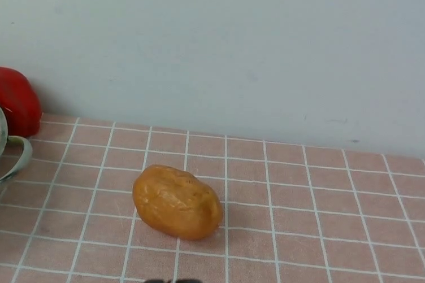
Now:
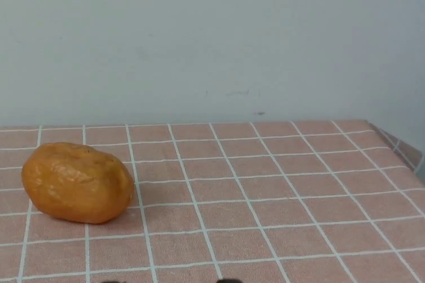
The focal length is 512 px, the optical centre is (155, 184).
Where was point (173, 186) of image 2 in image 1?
[258, 210]
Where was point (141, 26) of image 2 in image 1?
[254, 55]
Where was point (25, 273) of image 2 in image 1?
[127, 274]
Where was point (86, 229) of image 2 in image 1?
[178, 242]
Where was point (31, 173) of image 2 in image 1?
[141, 191]
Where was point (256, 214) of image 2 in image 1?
[326, 253]
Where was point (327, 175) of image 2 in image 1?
[402, 223]
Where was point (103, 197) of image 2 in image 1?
[196, 224]
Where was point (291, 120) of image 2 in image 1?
[384, 152]
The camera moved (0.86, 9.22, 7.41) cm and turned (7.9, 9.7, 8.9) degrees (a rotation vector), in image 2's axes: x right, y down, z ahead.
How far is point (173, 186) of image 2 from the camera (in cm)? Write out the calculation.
Same point in image 1: (258, 210)
Lens distortion: small
With the camera's turn undone = (258, 210) rotated by (-7.9, -9.7, -8.9) degrees = (179, 271)
Disparity in y = 271 - 186 = 85 px
Pixels from centre = 271 - 184 = 87 px
Depth = (focal length * move down - pixels from centre * move ahead) / disparity = (512 * 9.22 - 87 * 7.41) / 85 = (4720.64 - 644.67) / 85 = 4075.97 / 85 = 48.0 cm
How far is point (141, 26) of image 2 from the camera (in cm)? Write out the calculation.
Same point in image 1: (254, 55)
Lens distortion: small
With the camera's turn undone = (254, 55) rotated by (-7.9, -9.7, -8.9) degrees = (150, 123)
Disparity in y = 123 - 26 = 97 px
Pixels from centre = 123 - 184 = -61 px
Depth = (focal length * move down - pixels from centre * move ahead) / disparity = (512 * 9.22 - (-61) * 7.41) / 97 = (4720.64 - (-452.01)) / 97 = 5172.65 / 97 = 53.3 cm
